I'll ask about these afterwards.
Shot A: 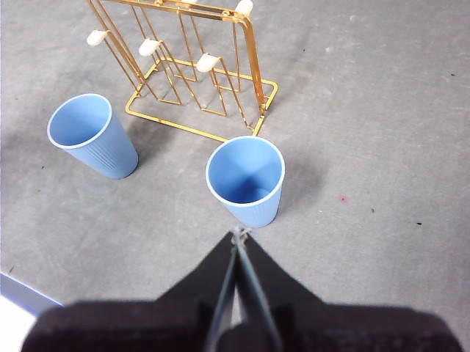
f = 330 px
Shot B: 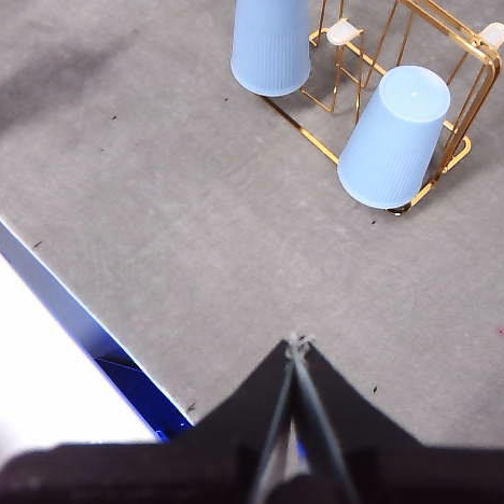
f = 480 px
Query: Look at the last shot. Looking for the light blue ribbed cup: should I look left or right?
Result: right
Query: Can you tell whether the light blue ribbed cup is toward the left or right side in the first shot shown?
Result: left
